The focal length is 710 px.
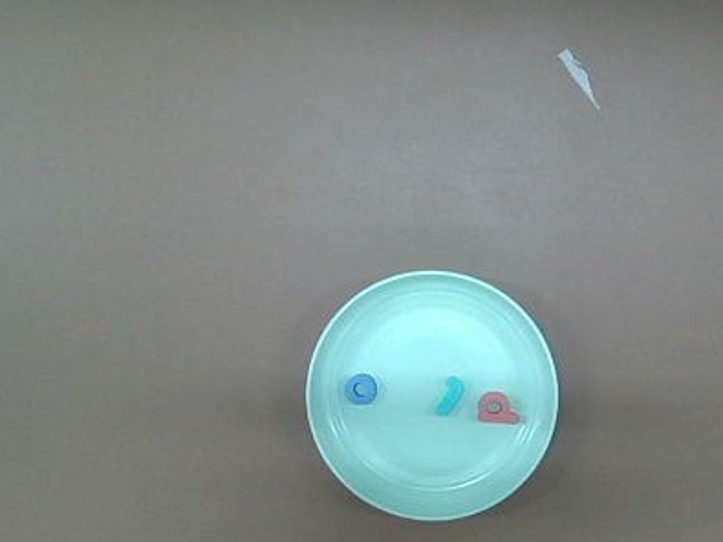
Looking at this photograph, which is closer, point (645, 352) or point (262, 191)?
point (645, 352)

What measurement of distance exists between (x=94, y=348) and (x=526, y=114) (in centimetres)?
40.4

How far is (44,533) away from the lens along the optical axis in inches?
24.49

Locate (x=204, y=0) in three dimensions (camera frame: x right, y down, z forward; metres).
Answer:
(-0.125, -0.217, 0.596)

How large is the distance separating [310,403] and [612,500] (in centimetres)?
25.7

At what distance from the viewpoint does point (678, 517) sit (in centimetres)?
54.3

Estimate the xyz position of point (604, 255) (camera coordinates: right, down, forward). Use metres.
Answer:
(0.195, -0.013, 0.552)

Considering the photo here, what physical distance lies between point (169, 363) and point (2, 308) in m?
0.149

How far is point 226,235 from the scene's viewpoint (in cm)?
59.6

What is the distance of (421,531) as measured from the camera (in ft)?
1.885

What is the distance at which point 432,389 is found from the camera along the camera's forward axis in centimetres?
56.8

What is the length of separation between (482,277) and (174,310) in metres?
0.254

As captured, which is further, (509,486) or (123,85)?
(123,85)

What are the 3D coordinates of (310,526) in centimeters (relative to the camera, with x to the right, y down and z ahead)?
(-4.2, 21.3, 58.8)

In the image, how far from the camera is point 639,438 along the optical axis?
21.57 inches

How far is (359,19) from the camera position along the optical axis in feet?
1.898

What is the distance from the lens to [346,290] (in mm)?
583

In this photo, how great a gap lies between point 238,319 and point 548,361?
253 millimetres

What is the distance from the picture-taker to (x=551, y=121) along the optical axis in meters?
0.557

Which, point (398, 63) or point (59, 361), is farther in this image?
point (59, 361)

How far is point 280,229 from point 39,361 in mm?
234
